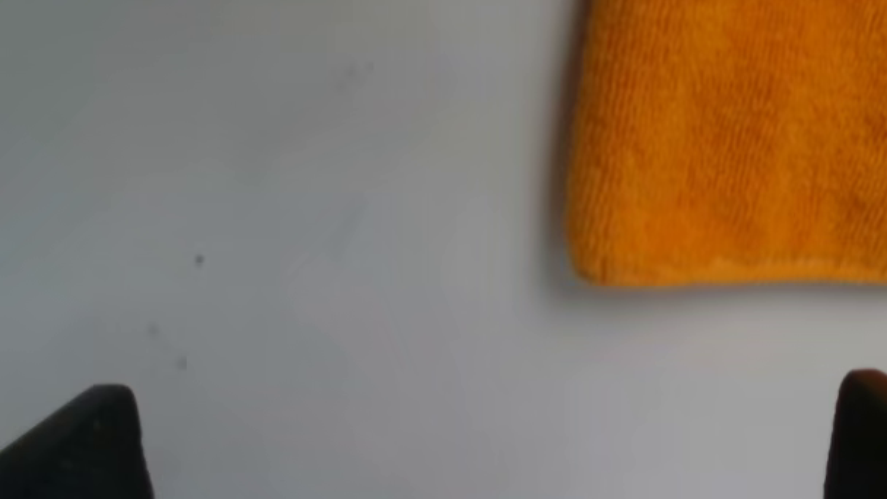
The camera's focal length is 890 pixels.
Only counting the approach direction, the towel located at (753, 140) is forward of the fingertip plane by 0.09 m.
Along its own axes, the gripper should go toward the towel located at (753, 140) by 0.06 m right and 0.00 m up.
